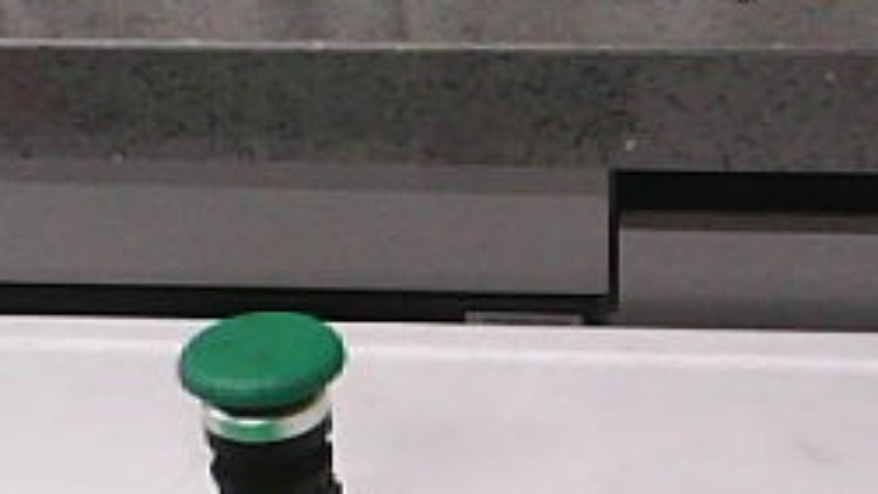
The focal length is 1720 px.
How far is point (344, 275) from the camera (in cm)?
57.2
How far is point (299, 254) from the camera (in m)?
0.569
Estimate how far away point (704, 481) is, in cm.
47.7
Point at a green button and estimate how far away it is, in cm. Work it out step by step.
Pixel: (257, 362)
Edge pixels: (180, 362), (344, 362)
Span in pixels = 344 - 180 = 164 px
True span: about 3.7 cm
Distance from the camera = focal length * true span / span in pixels = 1720 * 3.7 / 164 = 38.8 cm
